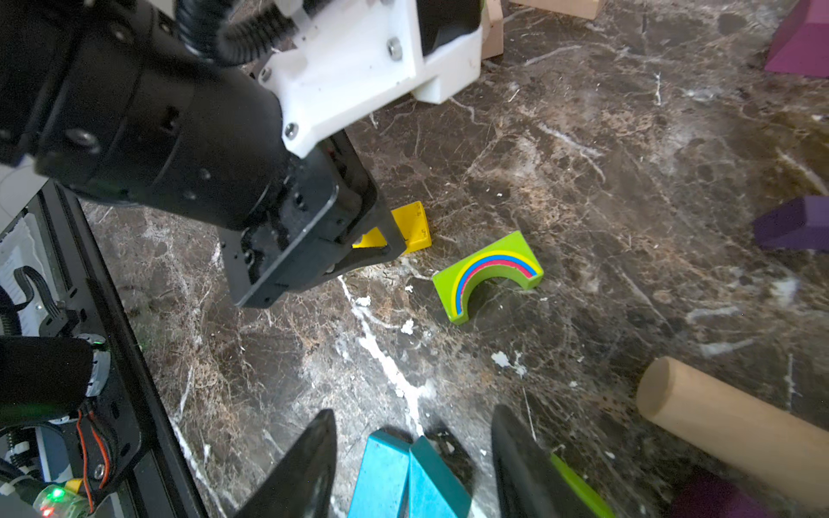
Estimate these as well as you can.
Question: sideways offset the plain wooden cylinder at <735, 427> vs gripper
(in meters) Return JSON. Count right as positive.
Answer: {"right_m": 0.13}

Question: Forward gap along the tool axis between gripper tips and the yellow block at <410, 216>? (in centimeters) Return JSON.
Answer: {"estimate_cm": 13}

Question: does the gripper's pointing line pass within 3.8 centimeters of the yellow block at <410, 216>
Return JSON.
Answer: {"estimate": true}

